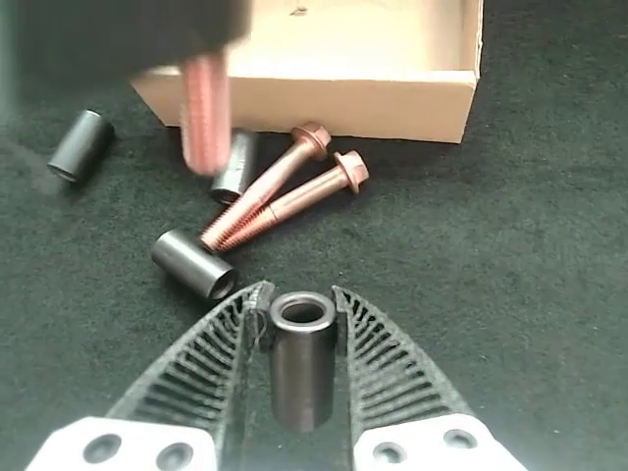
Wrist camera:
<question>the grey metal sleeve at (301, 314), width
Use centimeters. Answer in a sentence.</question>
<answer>The width across the grey metal sleeve at (301, 314) works out to 1.7 centimeters.</answer>
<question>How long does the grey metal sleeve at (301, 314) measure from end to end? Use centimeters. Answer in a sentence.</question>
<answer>The true length of the grey metal sleeve at (301, 314), not its pixel size, is 3.9 centimeters.</answer>
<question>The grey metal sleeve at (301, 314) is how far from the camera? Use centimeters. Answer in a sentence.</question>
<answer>Along the camera's viewing axis, the grey metal sleeve at (301, 314) is 12.5 centimeters out.</answer>
